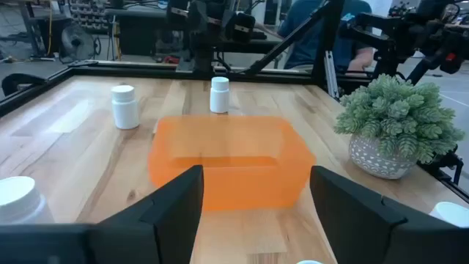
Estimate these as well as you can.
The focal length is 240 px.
| left or right from the jaws to the bottle at (124, 102) | left |
| gap fingertips the orange basket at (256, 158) | 27 centimeters |
| remaining end effector advance to the bottle at (124, 102) | 31 centimeters |
